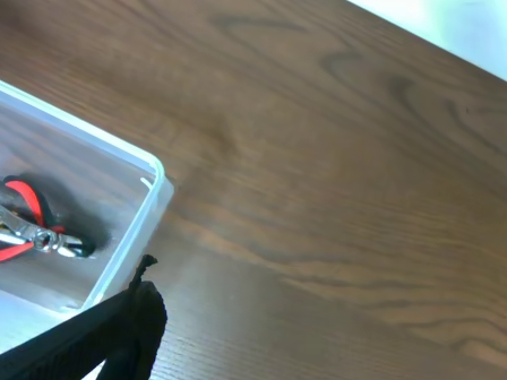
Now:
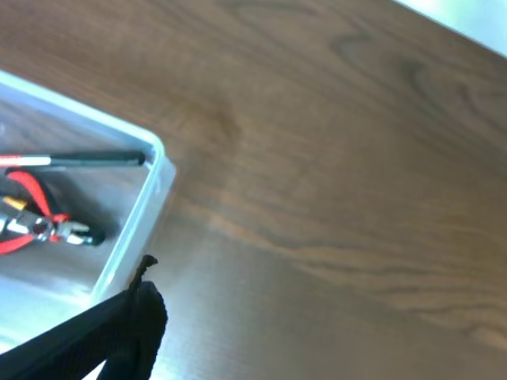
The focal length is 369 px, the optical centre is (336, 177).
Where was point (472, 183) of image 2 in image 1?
[460, 197]
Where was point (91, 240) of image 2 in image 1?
[81, 253]
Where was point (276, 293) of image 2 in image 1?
[266, 308]
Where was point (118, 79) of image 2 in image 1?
[109, 95]
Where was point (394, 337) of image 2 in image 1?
[384, 352]
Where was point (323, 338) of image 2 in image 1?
[313, 354]
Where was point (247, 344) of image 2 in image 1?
[236, 360]
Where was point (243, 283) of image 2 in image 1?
[233, 298]
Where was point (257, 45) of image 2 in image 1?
[248, 62]
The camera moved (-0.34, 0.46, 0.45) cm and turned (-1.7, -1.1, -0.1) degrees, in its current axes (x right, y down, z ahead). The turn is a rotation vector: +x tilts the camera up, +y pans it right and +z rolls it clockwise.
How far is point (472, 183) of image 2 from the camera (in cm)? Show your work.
Match in image 1: (460, 197)
Lens distortion: small
Corrected for the turn = (460, 197) rotated by (1.7, 1.1, 0.1) degrees = (468, 186)
Disparity in x = 468 - 472 = -4 px, too small to triangulate
Depth by eye ≈ 45.1 cm
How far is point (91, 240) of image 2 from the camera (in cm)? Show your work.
Match in image 1: (81, 253)
Lens distortion: small
Corrected for the turn = (81, 253) rotated by (1.7, 1.1, 0.1) degrees = (93, 240)
Disparity in x = 93 - 91 = 2 px, too small to triangulate
Depth by eye ≈ 35.0 cm
